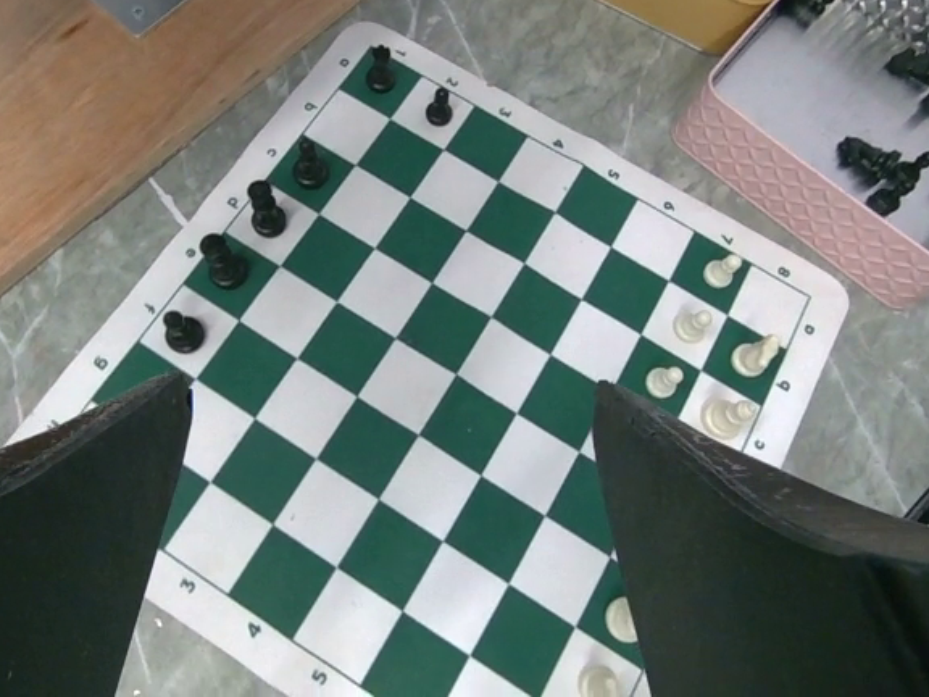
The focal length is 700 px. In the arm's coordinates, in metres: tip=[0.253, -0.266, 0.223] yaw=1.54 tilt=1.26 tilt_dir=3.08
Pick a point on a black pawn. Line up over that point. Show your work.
Black pawn: pixel (270, 217)
Where the gripper would land: (371, 502)
Offset right in the image ≈ -0.059 m
Offset up in the image ≈ 0.145 m
Image right, in the arm's axes = (cos(yaw), sin(yaw)) = (cos(1.54), sin(1.54)) = (0.031, 1.000)
Image up, in the arm's axes = (-sin(yaw), cos(yaw)) = (-1.000, 0.031)
Move = offset right × image right + offset up × image up = -0.059 × (0.031, 1.000) + 0.145 × (-1.000, 0.031) = (-0.147, -0.055) m
Goal = tip + move = (0.253, -0.266) + (-0.147, -0.055) = (0.106, -0.321) m
Distance to move = √((-0.147)² + (-0.055)²) = 0.157 m
Already lined up (within 0.02 m)? 0.157 ≥ 0.02, so no
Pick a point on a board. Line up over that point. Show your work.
Board: pixel (387, 563)
Where the gripper would land: (371, 502)
Offset right in the image ≈ 0.009 m
Offset up in the image ≈ -0.028 m
Image right, in the arm's axes = (cos(yaw), sin(yaw)) = (cos(1.54), sin(1.54)) = (0.031, 1.000)
Image up, in the arm's axes = (-sin(yaw), cos(yaw)) = (-1.000, 0.031)
Move = offset right × image right + offset up × image up = 0.009 × (0.031, 1.000) + (-0.028) × (-1.000, 0.031) = (0.028, 0.008) m
Goal = tip + move = (0.253, -0.266) + (0.028, 0.008) = (0.281, -0.258) m
Distance to move = √(0.028² + 0.008²) = 0.029 m
Already lined up (within 0.02 m)? 0.029 ≥ 0.02, so no
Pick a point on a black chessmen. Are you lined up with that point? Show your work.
Black chessmen: pixel (226, 265)
Where the gripper would land: (371, 502)
Offset right in the image ≈ -0.079 m
Offset up in the image ≈ 0.116 m
Image right, in the arm's axes = (cos(yaw), sin(yaw)) = (cos(1.54), sin(1.54)) = (0.031, 1.000)
Image up, in the arm's axes = (-sin(yaw), cos(yaw)) = (-1.000, 0.031)
Move = offset right × image right + offset up × image up = -0.079 × (0.031, 1.000) + 0.116 × (-1.000, 0.031) = (-0.118, -0.075) m
Goal = tip + move = (0.253, -0.266) + (-0.118, -0.075) = (0.135, -0.341) m
Distance to move = √((-0.118)² + (-0.075)²) = 0.140 m
Lined up (within 0.02 m)? 0.140 ≥ 0.02, so no
